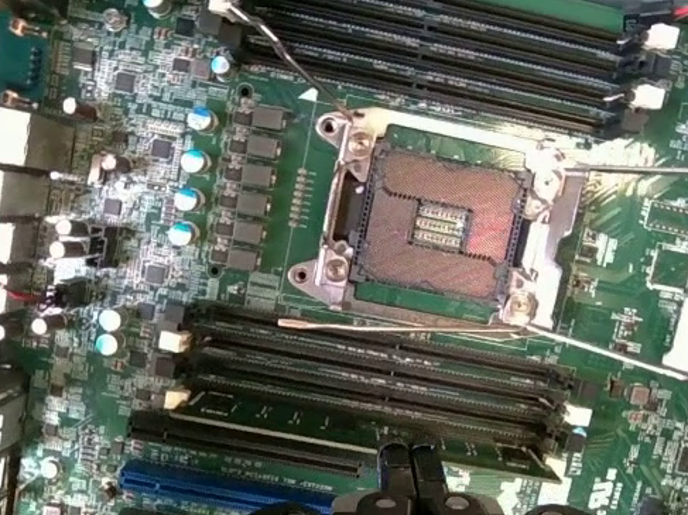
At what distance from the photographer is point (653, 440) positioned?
21.1 cm

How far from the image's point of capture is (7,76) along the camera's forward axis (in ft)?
0.654

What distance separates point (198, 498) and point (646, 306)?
7.35 inches

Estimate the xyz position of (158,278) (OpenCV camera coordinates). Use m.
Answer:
(-0.069, 0.008, 0.211)

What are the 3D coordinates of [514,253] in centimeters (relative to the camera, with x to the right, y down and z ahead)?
(6.4, -0.2, 20.6)

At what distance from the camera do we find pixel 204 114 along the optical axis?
19.9 centimetres

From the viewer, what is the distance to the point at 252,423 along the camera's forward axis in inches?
7.26

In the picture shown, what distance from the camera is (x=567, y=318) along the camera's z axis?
0.687ft

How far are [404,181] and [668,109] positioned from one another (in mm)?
102

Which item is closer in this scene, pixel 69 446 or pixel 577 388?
pixel 577 388

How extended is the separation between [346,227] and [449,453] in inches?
3.51

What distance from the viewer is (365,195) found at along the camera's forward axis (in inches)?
8.08

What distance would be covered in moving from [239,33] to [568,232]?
0.130 metres

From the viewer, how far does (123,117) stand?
0.208m

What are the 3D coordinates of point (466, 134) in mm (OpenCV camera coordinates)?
(46, -45, 206)

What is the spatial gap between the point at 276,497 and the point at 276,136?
5.37 inches

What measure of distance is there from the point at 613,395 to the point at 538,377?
0.106 ft

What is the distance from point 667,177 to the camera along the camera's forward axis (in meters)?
0.205

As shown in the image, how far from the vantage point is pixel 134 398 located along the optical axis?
0.705 feet
